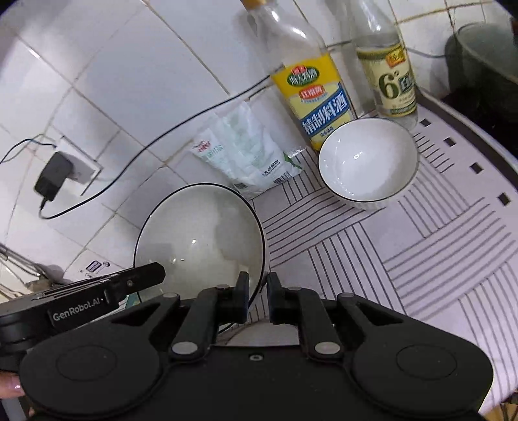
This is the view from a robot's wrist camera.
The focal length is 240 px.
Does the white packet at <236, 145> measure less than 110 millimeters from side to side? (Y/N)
Y.
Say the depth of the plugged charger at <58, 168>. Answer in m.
0.265 meters.
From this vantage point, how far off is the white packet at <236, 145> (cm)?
31.8 centimeters.
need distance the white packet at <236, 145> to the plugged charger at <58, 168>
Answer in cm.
28.2 centimeters.
